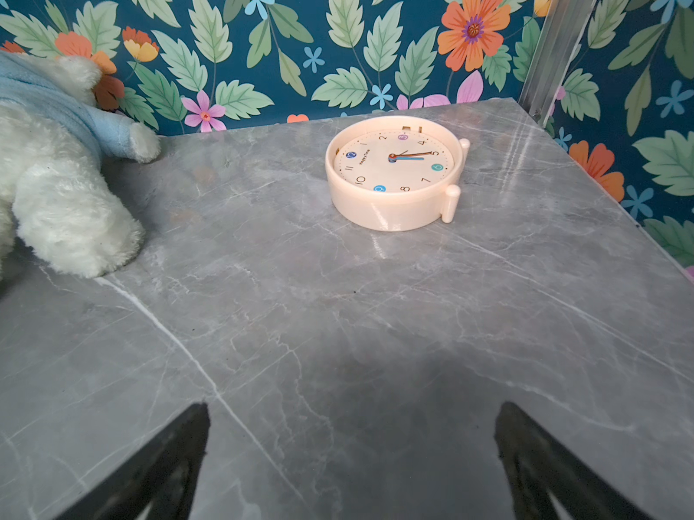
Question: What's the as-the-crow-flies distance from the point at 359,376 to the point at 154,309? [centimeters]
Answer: 16.4cm.

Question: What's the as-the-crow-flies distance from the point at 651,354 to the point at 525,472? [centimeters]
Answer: 17.0cm.

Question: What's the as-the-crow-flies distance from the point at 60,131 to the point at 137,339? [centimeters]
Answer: 19.8cm.

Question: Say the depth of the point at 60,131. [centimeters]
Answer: 25.5cm.

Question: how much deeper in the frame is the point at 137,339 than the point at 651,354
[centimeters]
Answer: 3.0cm.

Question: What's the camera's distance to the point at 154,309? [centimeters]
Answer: 22.3cm.

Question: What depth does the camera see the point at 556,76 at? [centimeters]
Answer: 36.5cm.

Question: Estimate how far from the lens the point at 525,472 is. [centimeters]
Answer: 7.7cm.

